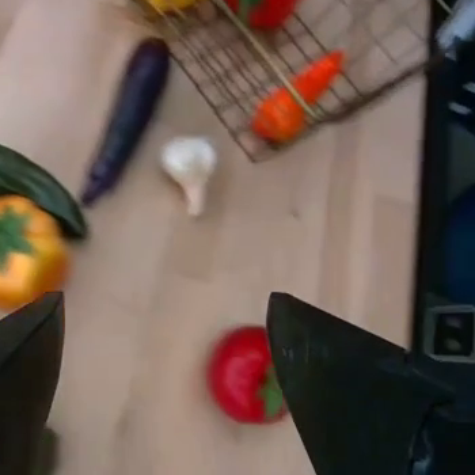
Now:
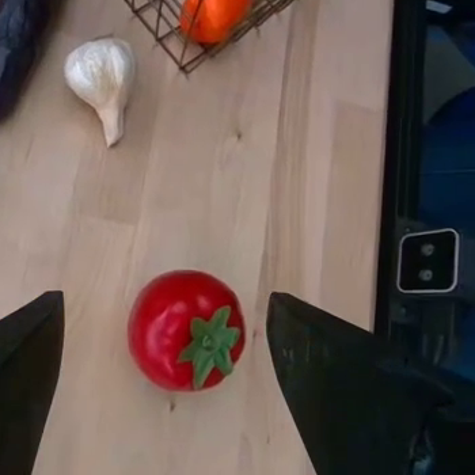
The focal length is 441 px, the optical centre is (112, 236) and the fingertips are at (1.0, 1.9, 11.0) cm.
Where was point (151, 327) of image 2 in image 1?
[229, 369]
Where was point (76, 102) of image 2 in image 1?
[167, 180]
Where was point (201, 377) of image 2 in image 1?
[270, 413]
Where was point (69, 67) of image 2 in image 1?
[166, 153]
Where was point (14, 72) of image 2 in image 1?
[123, 155]
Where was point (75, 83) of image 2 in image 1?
[170, 167]
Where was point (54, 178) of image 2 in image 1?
[148, 240]
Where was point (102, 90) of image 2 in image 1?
[192, 175]
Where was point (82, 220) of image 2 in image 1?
[169, 277]
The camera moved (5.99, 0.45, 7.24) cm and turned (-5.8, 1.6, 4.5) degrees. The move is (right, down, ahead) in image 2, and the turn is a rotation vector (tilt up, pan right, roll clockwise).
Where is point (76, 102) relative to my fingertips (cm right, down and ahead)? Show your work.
In image 1: (167, 180)
Lens distortion: small
Without the rotation = (167, 180) rotated by (5.8, -1.6, -4.5) degrees = (149, 130)
Shift in x = 149 - 76 = 73 px
Pixels from centre = 149 - 112 = 37 px
Depth = (focal length · move right - pixels from centre · move ahead) / shift = (441 · 5.99 - 37 · 7.24) / 73 = (2641.59 - 267.88) / 73 = 2373.71 / 73 = 32.5 cm
Right of the camera = (x - centre x) · depth / focal length = (76 - 112) · 32.5 / 441 = -2.7 cm
Down from the camera = (y - centre y) · depth / focal length = (102 - 236) · 32.5 / 441 = -9.9 cm
From the fingertips = (right, down, depth) - fingertips = (-2.7, -9.9, 32.5) - (1.0, 1.9, 11.0) = (-3.7, -11.8, 21.5) cm
Would closing now pinch that exact spot? no
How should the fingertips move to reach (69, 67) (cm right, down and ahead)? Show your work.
In image 1: (166, 153)
Lens distortion: small
Without the rotation = (166, 153) rotated by (5.8, -1.6, -4.5) degrees = (146, 102)
Shift in x = 146 - 69 = 77 px
Pixels from centre = 146 - 112 = 34 px
Depth = (focal length · move right - pixels from centre · move ahead) / shift = (441 · 5.99 - 34 · 7.24) / 77 = (2641.59 - 246.16) / 77 = 2395.43 / 77 = 31.1 cm
Right of the camera = (x - centre x) · depth / focal length = (69 - 112) · 31.1 / 441 = -3.0 cm
Down from the camera = (y - centre y) · depth / focal length = (67 - 236) · 31.1 / 441 = -11.9 cm
From the fingertips = (right, down, depth) - fingertips = (-3.0, -11.9, 31.1) - (1.0, 1.9, 11.0) = (-4.0, -13.8, 20.1) cm
Would closing now pinch that exact spot? no
